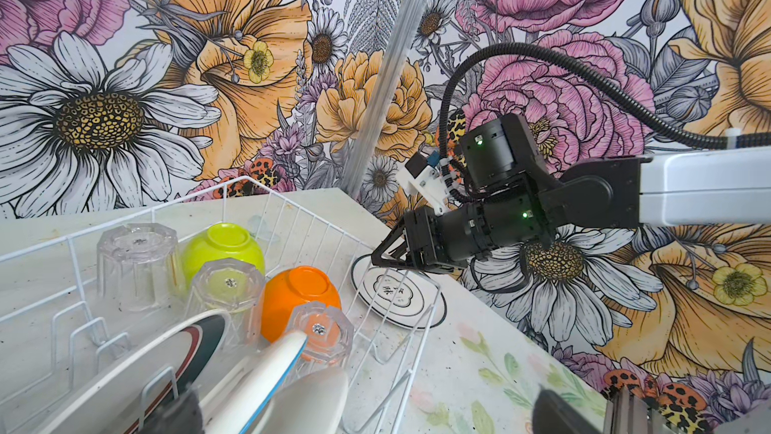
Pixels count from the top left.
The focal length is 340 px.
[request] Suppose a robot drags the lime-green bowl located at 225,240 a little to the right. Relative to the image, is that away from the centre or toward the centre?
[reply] toward the centre
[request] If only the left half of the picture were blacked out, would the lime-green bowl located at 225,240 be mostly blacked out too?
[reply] yes
